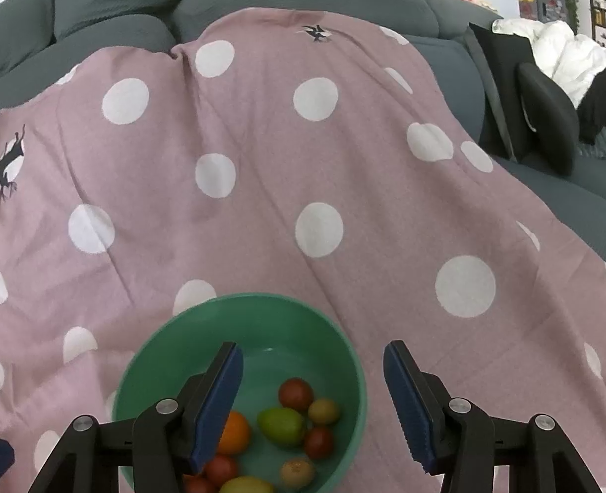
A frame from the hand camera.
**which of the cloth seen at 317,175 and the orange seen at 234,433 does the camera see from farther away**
the cloth

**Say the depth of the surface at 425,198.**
341 millimetres

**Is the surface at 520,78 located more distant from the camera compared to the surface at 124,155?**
yes

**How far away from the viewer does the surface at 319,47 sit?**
422 millimetres

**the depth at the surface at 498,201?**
298 millimetres

